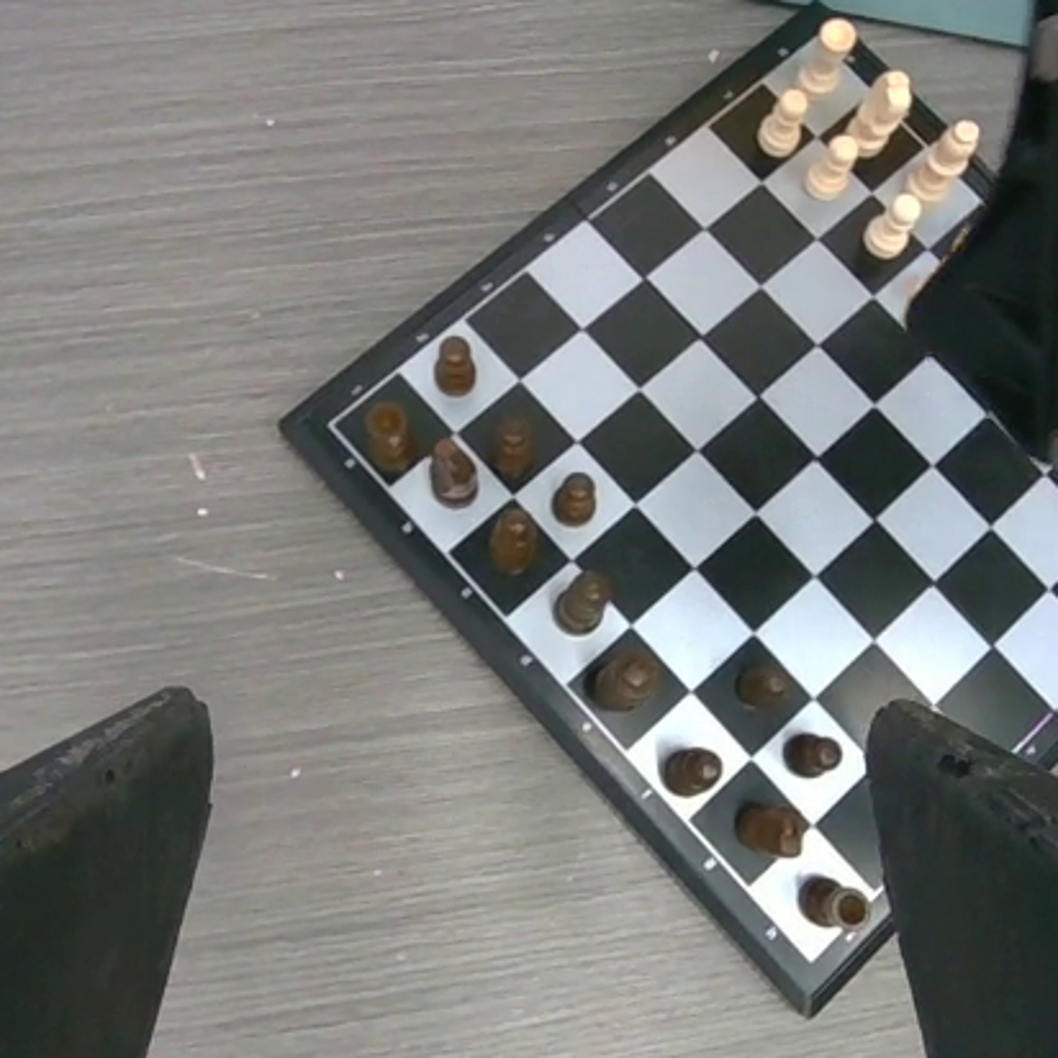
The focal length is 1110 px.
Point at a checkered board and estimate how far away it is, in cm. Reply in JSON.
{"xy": [830, 535], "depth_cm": 40.9}
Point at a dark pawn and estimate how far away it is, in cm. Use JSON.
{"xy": [807, 753], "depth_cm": 37.8}
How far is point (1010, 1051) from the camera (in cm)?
10.3
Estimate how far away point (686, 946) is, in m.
0.39
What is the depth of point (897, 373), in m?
0.42
